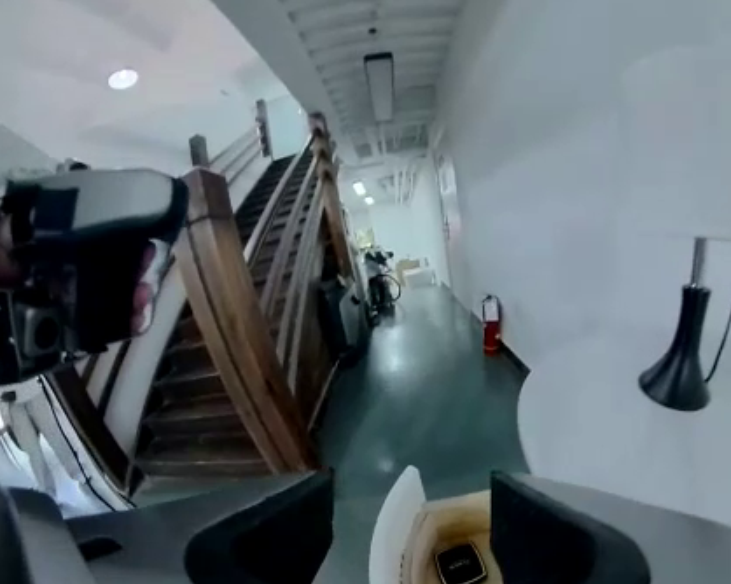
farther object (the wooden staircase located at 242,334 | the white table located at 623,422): the wooden staircase
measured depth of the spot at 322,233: 260 centimetres
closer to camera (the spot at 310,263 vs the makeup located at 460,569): the makeup located at 460,569
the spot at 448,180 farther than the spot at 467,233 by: 43 centimetres
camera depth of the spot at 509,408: 122 centimetres
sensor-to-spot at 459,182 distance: 253 centimetres
